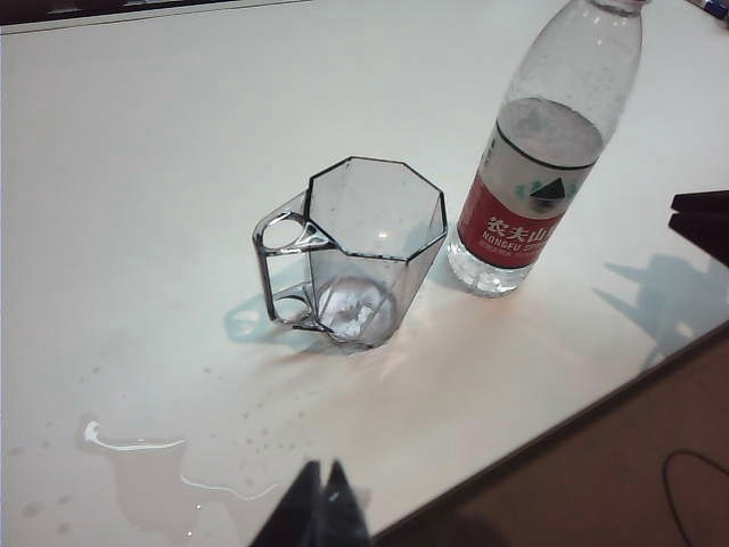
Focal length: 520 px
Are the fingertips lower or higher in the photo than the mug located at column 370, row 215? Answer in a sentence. In the photo, the fingertips appear lower than the mug located at column 370, row 215.
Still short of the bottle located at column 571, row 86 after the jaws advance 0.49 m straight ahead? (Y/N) N.
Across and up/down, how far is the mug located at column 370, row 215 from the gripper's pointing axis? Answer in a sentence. It's 0.005 m to the right and 0.044 m down in the gripper's frame.
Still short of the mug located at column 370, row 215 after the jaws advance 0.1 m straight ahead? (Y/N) Y.
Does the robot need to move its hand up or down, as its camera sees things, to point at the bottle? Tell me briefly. That's a move up.
